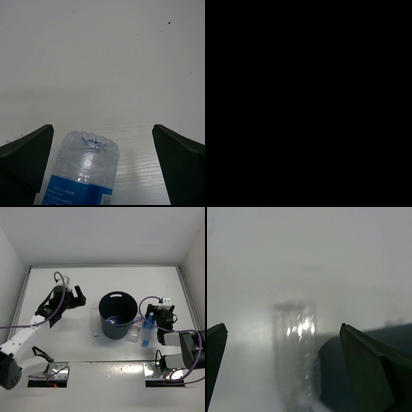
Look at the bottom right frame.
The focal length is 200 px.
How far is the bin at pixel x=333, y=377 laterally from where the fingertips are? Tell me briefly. 2.9 inches right or so.
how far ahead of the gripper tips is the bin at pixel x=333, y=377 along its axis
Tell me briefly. 1.3 inches more.
